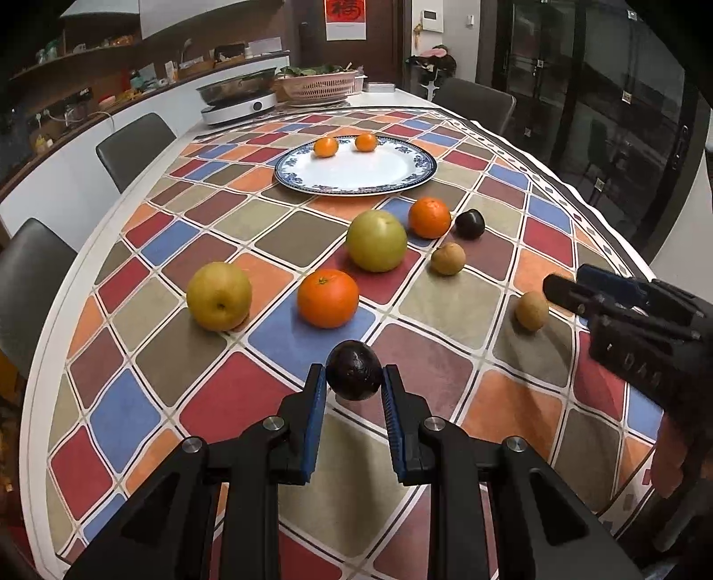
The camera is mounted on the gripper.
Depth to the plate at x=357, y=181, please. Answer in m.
0.309
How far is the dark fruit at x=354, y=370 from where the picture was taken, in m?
0.111
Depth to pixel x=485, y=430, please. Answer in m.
0.137
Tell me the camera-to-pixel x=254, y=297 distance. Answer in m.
0.205
